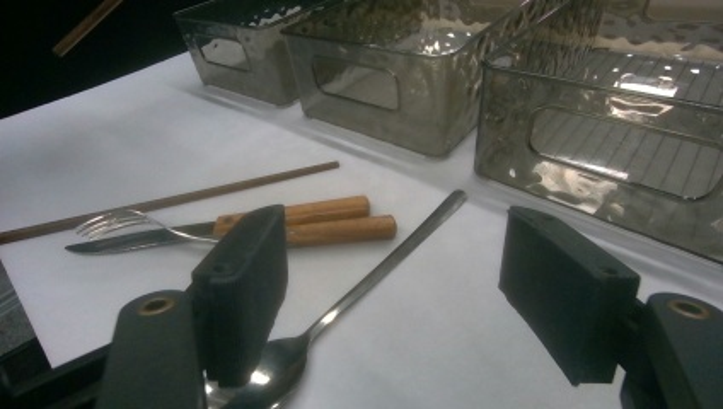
Operator: Where along the depth axis is the spoon at pixel column 384, row 264, counting from the camera in metres? No need to be exact. Reply in plain English.
Robot: Looks like 0.21 meters.
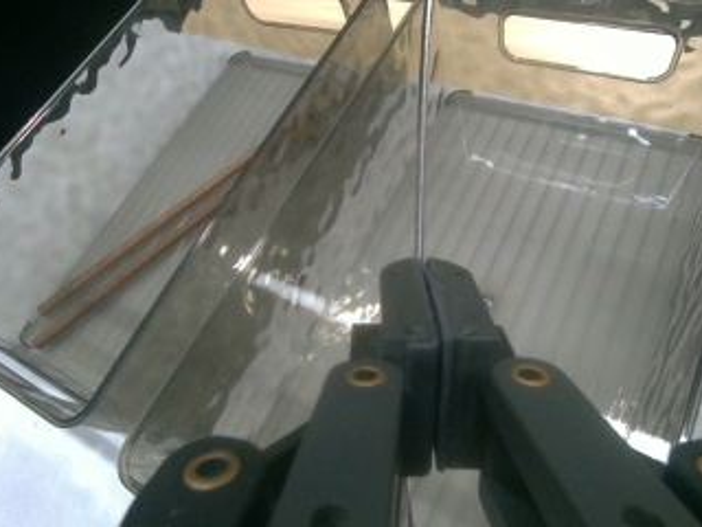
Operator: Where along the depth axis is pixel column 646, row 400, counting from the camera in metres? No need to be exact. Reply in plain English.
Robot: Looks like 0.19 meters.
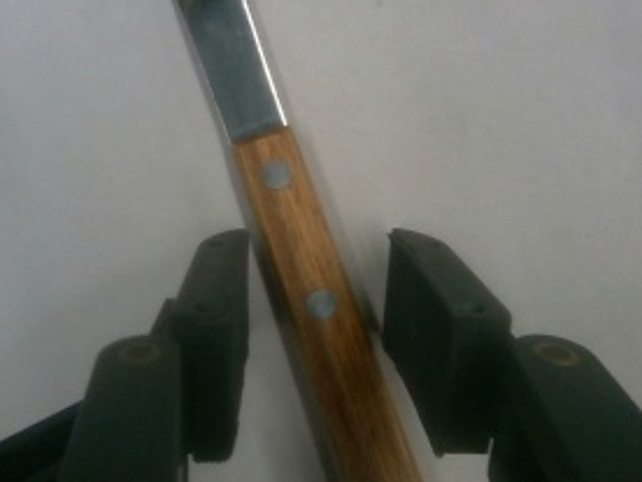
Operator: Where along the depth axis is the wooden handle at pixel column 308, row 261, counting from the camera in metres? No need to be exact. Reply in plain English.
Robot: Looks like 0.10 meters.
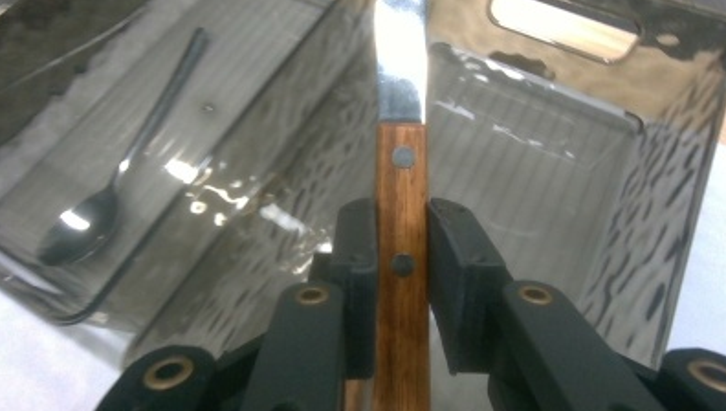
Operator: Where along the depth axis is pixel column 21, row 105, counting from the camera in metres? No need to be exact. Reply in plain English.
Robot: Looks like 0.23 meters.
